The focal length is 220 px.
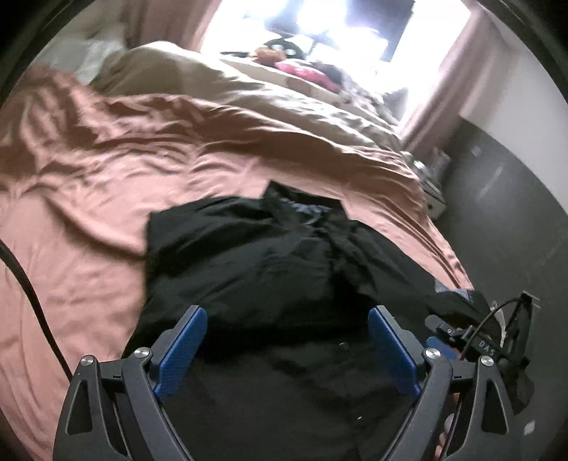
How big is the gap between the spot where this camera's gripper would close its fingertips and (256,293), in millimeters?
117

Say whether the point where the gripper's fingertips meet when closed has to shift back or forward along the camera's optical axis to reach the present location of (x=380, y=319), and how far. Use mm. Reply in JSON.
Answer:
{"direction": "back", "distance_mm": 38}

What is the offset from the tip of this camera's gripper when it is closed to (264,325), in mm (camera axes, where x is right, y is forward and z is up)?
(-22, 90, -50)

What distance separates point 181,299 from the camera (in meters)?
0.197

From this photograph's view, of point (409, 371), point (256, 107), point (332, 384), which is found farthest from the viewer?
point (256, 107)

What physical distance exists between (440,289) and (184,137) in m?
0.734

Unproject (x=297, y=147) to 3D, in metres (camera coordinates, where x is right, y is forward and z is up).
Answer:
(0.032, 0.554, 0.265)

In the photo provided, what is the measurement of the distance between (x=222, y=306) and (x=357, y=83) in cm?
168.4

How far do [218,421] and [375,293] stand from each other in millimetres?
277

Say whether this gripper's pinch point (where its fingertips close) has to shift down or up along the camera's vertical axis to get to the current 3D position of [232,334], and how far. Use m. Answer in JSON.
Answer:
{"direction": "down", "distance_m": 0.054}

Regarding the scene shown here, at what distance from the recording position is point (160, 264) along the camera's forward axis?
21.9cm

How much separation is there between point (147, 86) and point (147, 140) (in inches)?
13.22

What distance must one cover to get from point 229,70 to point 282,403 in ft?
3.417

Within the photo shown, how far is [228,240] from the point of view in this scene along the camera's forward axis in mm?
280

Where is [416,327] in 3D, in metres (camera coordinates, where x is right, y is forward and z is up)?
(0.216, 0.297, -0.135)

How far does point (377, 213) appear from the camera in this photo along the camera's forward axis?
0.573 m

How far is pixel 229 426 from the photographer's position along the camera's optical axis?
0.142m

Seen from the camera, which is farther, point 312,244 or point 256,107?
point 256,107

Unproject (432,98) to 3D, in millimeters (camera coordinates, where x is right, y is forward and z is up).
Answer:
(1035, 1020, 1034)

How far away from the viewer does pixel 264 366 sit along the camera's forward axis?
7.97 inches

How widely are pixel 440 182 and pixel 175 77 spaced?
184.1 centimetres

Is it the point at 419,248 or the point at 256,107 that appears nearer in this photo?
the point at 419,248

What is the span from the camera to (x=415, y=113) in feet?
3.822

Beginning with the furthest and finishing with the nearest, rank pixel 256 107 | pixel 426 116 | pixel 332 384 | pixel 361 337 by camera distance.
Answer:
pixel 426 116
pixel 256 107
pixel 361 337
pixel 332 384

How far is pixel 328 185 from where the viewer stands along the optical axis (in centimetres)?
56.3

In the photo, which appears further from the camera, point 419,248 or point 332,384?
point 419,248

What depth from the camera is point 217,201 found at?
1.104 feet
